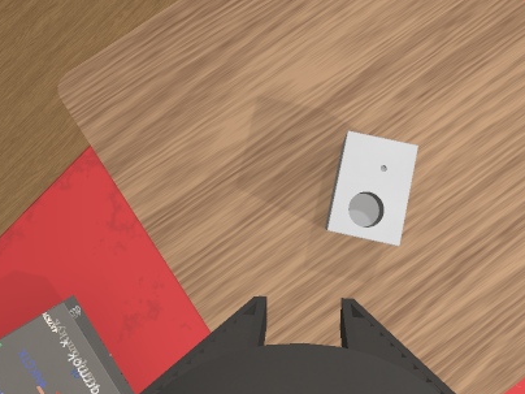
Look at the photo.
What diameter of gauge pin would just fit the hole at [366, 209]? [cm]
2.5

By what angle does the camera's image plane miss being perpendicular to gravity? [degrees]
6

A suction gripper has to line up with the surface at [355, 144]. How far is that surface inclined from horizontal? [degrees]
0

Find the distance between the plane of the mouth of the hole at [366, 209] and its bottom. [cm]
2.5

